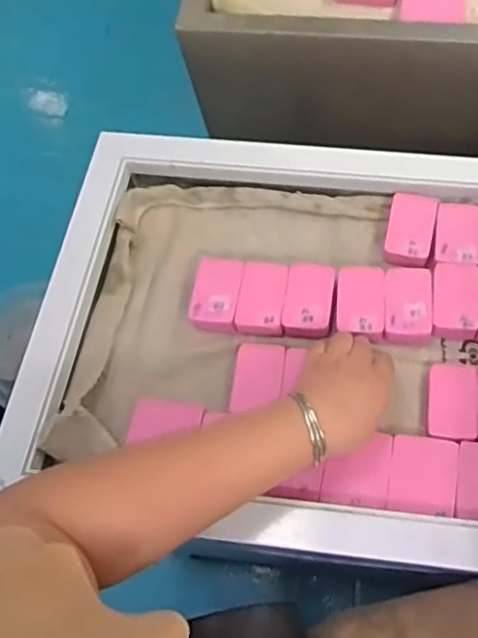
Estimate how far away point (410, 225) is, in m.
0.635
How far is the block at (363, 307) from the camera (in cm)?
61.6
